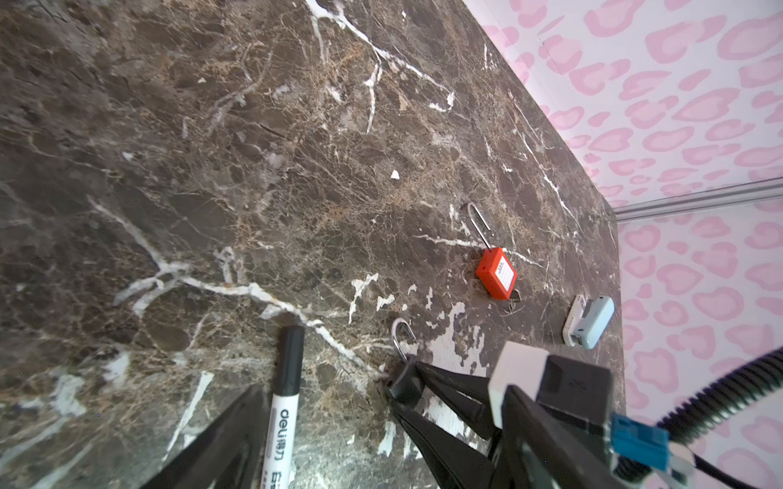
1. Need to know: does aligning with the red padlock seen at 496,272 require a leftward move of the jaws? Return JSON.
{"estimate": false}
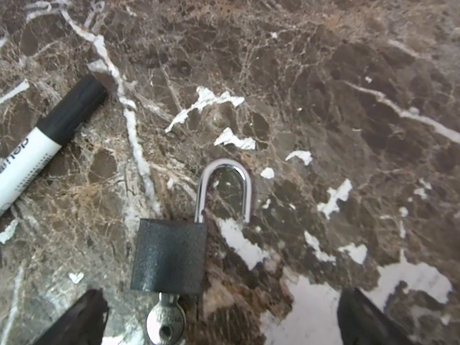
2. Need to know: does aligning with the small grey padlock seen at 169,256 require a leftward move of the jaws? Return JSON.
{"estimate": true}
